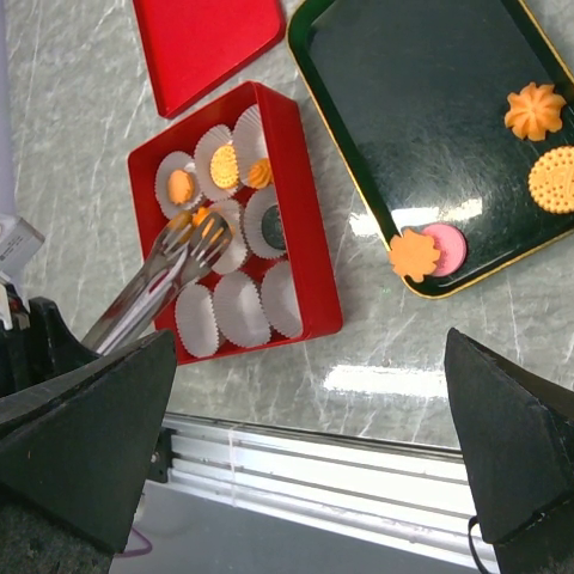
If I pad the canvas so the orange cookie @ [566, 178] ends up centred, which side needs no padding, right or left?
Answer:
Left
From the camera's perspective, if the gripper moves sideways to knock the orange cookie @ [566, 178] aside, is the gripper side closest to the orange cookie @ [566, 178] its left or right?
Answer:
Right
